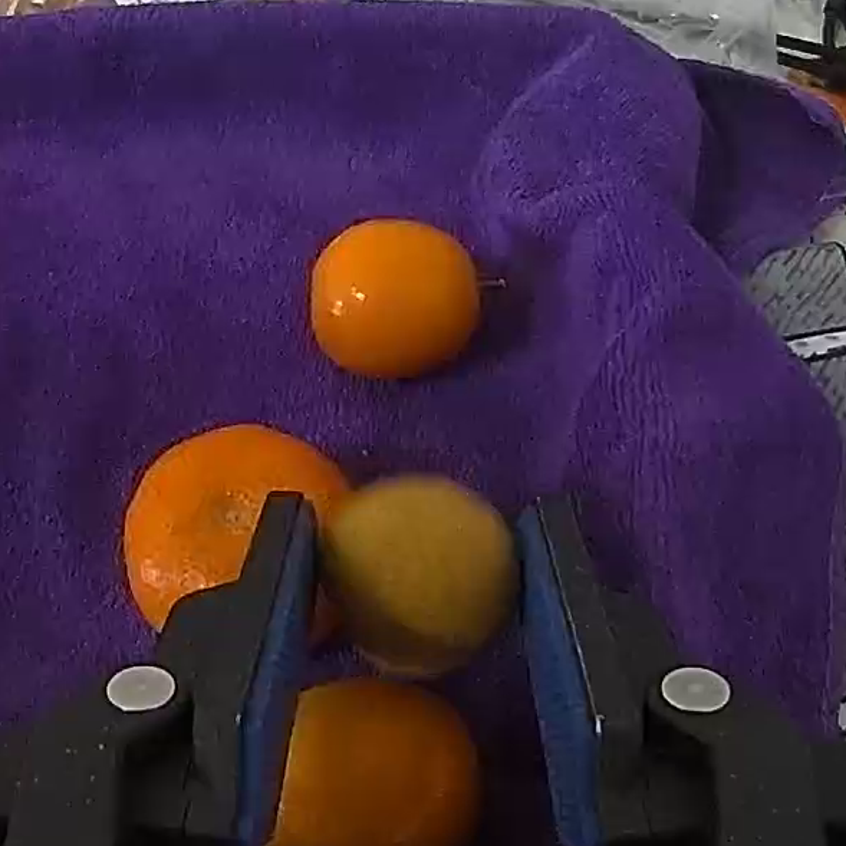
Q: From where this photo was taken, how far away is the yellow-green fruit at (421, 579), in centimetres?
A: 10.4 cm
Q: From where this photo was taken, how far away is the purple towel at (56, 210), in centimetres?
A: 21.8 cm
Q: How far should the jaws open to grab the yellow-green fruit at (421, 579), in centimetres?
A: 2.3 cm
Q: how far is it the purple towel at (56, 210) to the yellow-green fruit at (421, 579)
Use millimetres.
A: 159 mm
